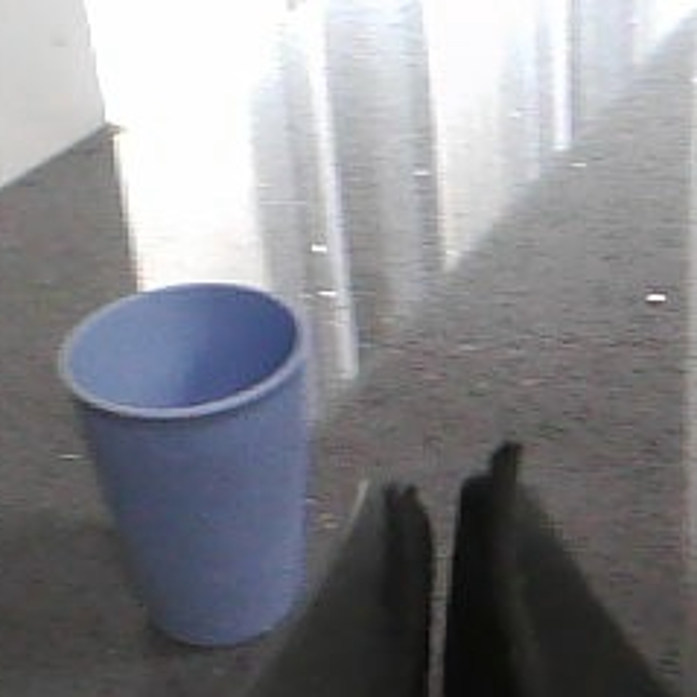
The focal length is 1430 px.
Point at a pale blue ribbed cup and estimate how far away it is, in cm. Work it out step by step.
Location: (185, 377)
Edges: (107, 496), (308, 427)
Span in the image = √((308 − 107)² + (496 − 427)²) = 213 px
Physical span ≈ 7.0 cm
Distance = focal length × physical span ÷ span in the image = 1430 × 7.0 ÷ 213 = 47.0 cm
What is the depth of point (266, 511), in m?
0.48
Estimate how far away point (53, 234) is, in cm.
79.1
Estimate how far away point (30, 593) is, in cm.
53.8
